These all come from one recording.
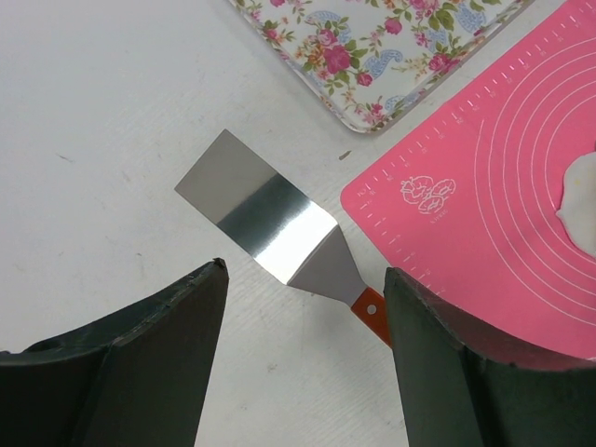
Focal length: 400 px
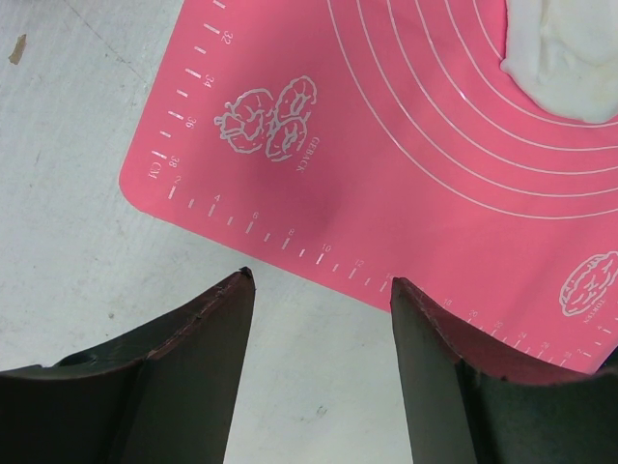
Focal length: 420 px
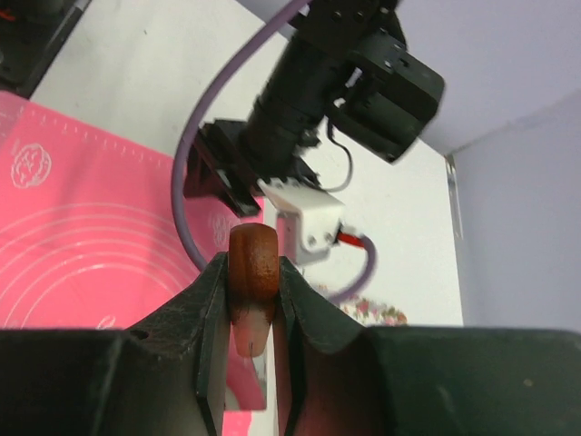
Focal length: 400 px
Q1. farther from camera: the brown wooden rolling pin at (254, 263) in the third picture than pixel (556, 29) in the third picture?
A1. no

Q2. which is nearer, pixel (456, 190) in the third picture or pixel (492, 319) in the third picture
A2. I'd say pixel (492, 319) in the third picture.

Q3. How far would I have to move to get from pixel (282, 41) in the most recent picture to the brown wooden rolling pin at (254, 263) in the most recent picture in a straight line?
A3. Somewhere around 0.615 metres.

